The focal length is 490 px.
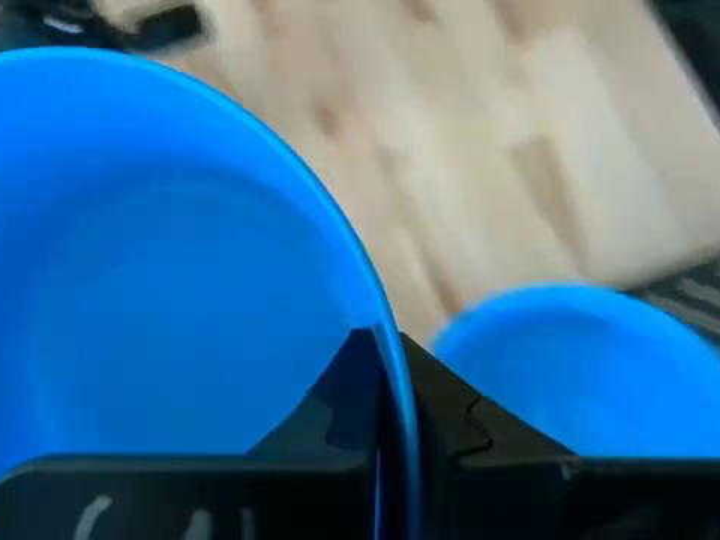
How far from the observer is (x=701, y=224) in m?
0.345

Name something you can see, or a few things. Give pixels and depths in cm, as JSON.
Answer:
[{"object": "bowl", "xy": [252, 360], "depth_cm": 13.7}]

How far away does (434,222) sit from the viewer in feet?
1.276

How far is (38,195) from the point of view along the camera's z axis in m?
0.128

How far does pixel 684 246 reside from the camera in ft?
1.134

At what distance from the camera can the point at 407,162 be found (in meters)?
0.399

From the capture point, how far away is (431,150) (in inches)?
15.58

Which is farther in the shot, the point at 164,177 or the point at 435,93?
the point at 435,93

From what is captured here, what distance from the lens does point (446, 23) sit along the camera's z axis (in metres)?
0.404

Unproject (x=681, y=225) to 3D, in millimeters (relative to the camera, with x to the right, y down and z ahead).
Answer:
(226, -31, 348)

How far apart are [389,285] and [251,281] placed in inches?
10.34

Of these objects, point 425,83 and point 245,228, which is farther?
point 425,83

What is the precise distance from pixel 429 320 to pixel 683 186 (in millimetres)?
203

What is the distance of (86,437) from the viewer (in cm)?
14.6

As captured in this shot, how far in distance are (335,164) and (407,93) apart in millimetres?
83

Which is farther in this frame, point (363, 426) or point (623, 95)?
point (623, 95)

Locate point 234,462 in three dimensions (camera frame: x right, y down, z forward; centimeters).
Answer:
(-0.9, 1.4, 3.4)
